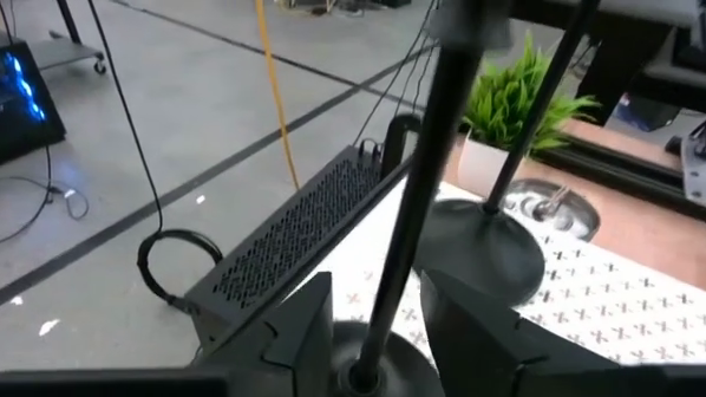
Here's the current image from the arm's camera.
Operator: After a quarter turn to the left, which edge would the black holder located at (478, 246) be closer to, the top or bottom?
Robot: top
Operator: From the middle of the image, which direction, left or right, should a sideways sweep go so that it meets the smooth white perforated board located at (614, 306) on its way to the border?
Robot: right
